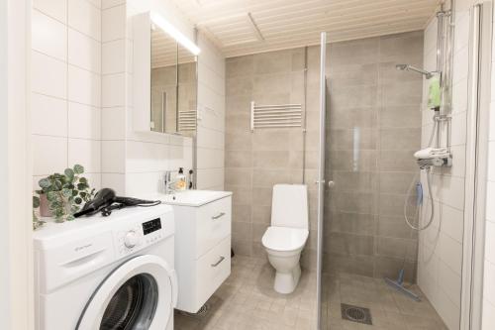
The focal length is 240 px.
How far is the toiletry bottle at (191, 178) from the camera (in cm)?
205.8
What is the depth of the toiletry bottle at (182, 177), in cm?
185.4
